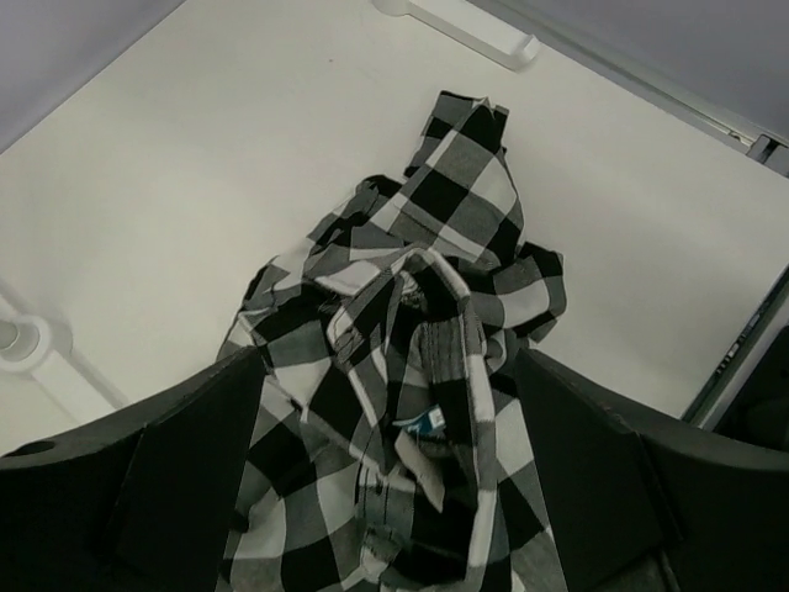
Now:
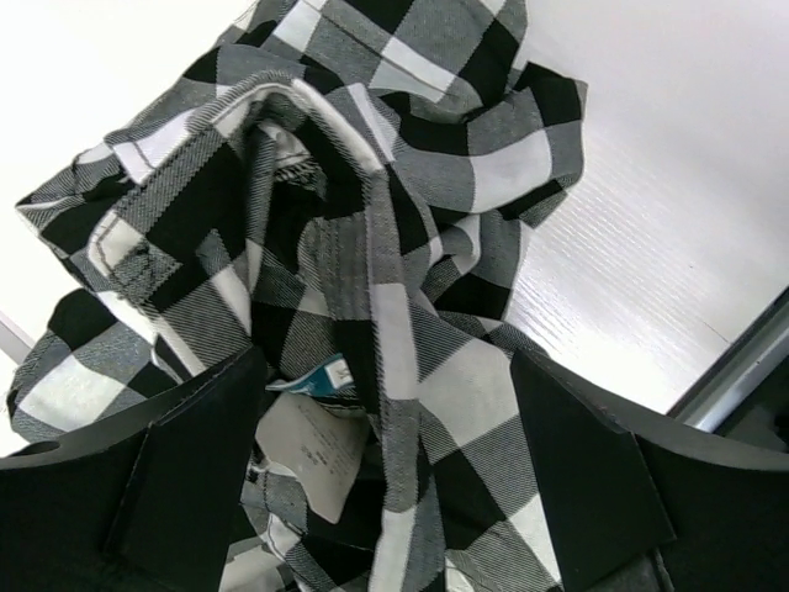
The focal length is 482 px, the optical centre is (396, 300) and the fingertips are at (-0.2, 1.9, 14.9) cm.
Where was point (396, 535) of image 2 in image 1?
[486, 508]
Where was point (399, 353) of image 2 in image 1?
[484, 393]
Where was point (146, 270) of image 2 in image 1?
[350, 341]
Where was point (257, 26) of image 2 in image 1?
[351, 214]
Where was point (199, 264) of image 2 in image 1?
[369, 343]
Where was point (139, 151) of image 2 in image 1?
[337, 280]
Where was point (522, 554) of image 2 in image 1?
[557, 556]
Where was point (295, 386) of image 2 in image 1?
[410, 424]
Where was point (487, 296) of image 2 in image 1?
[510, 385]
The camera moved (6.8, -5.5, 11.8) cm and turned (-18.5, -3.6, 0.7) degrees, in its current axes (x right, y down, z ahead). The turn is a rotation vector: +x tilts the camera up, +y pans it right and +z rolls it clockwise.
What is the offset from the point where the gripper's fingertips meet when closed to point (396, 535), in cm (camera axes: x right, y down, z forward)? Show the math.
In image 1: (486, 508)
Lens distortion: small
With the camera's turn undone = (486, 508) rotated by (18.5, 3.6, -0.7) degrees = (511, 341)
Shift in y = 341 - 535 = -194 px
Pixels from centre = 341 - 300 = 41 px
Depth = (focal length · move down - pixels from centre · move ahead) / shift = (482 · (-5.5) - 41 · 11.8) / (-194) = (-2651 - 483.8) / (-194) = -3134.8 / (-194) = 16.2 cm
Right of the camera = (x - centre x) · depth / focal length = (396 - 396) · 16.2 / 482 = 0.0 cm
Down from the camera = (y - centre y) · depth / focal length = (535 - 300) · 16.2 / 482 = 7.9 cm
Offset = (right, down, depth) - fingertips = (0.0, 7.9, 16.2) - (-0.2, 1.9, 14.9) = (0.2, 6.0, 1.3) cm
If I closed now, would that point be between the fingertips? no
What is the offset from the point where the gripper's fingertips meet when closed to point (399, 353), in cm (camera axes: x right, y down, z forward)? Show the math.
In image 1: (484, 393)
Lens distortion: small
With the camera's turn undone = (484, 393) rotated by (18.5, 3.6, -0.7) degrees = (515, 235)
Shift in y = 235 - 353 = -118 px
Pixels from centre = 235 - 300 = -65 px
Depth = (focal length · move down - pixels from centre · move ahead) / shift = (482 · (-5.5) - (-65) · 11.8) / (-118) = (-2651 - (-767)) / (-118) = -1884 / (-118) = 16.0 cm
Right of the camera = (x - centre x) · depth / focal length = (399 - 396) · 16.0 / 482 = 0.1 cm
Down from the camera = (y - centre y) · depth / focal length = (353 - 300) · 16.0 / 482 = 1.8 cm
Offset = (right, down, depth) - fingertips = (0.1, 1.8, 16.0) - (-0.2, 1.9, 14.9) = (0.3, -0.1, 1.1) cm
If I closed now, would that point be between the fingertips? maybe
